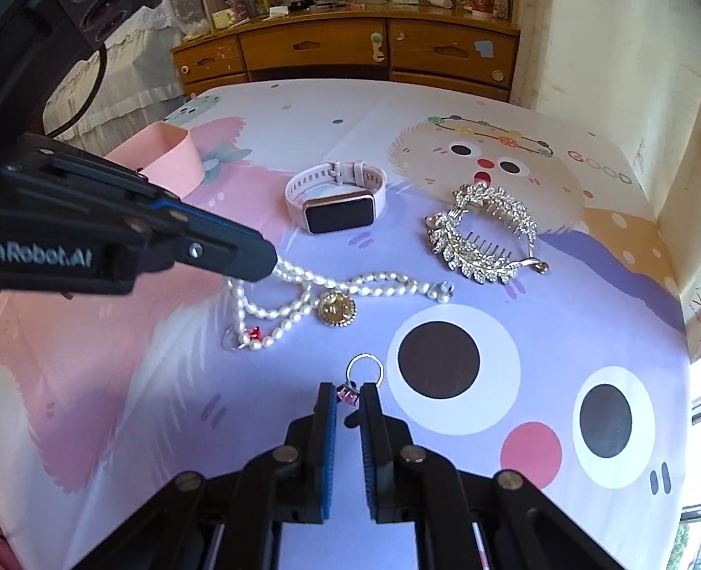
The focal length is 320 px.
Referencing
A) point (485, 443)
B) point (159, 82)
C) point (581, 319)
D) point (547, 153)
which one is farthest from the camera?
point (159, 82)

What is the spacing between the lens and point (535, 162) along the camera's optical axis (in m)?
0.240

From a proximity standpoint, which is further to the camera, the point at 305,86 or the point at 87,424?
the point at 305,86

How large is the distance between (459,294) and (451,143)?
0.167 meters

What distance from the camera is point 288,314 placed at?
0.540ft

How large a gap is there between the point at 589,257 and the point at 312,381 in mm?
197

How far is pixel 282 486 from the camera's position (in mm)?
67

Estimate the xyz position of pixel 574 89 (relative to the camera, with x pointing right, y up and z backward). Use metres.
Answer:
(0.288, 0.260, -0.275)

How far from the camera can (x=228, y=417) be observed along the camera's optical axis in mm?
135

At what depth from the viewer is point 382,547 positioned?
0.096 meters

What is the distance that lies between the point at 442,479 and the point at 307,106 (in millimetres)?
383

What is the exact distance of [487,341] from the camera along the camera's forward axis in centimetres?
14.7

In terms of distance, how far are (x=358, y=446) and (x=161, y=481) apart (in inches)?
4.06

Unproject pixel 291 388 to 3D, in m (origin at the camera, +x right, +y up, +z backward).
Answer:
(-0.028, -0.049, -0.143)

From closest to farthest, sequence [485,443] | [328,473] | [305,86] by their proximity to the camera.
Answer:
1. [328,473]
2. [485,443]
3. [305,86]

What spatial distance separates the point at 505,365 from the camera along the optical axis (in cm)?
13.9

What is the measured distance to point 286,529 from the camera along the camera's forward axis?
103mm

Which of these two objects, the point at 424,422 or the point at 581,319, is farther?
the point at 581,319

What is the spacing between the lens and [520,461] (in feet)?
0.364

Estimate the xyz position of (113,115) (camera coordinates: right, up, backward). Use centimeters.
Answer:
(-111.8, 83.9, -103.7)

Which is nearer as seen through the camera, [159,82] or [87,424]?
[87,424]

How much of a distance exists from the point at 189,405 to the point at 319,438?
95 mm

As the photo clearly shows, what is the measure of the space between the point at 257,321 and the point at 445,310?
0.100 m
